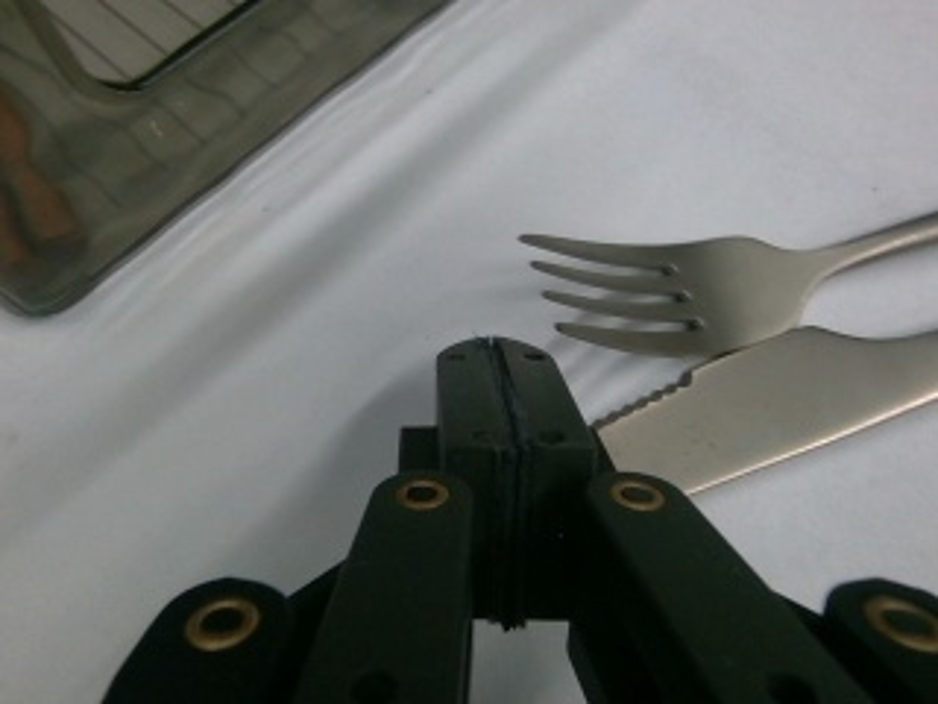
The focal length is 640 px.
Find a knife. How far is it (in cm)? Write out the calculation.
Location: (807, 388)
Endpoints: (810, 326), (850, 434)
Apparent size = sqrt((850 - 810)^2 + (434 - 326)^2) = 115 px
Real size: about 2.1 cm
Distance = focal length * real size / apparent size = 640 * 2.1 / 115 = 11.7 cm
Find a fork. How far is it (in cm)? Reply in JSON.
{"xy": [719, 288], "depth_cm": 12.1}
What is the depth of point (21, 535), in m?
0.110
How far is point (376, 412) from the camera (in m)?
0.117
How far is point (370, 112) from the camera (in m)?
0.142
